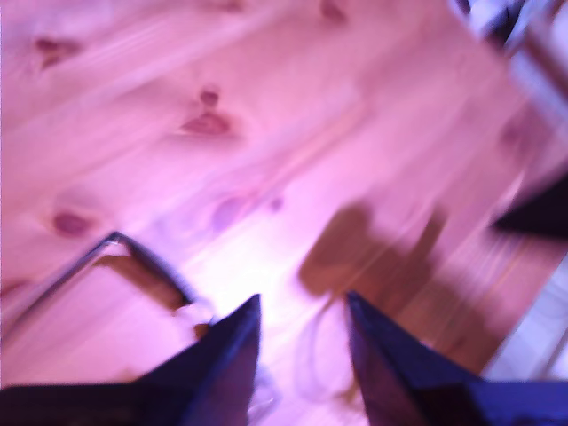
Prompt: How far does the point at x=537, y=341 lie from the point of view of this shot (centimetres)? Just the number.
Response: 36.5

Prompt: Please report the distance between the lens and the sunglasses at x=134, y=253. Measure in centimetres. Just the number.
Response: 28.3

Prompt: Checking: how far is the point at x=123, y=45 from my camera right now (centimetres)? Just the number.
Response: 33.6

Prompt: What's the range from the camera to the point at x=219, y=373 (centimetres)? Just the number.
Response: 8.8

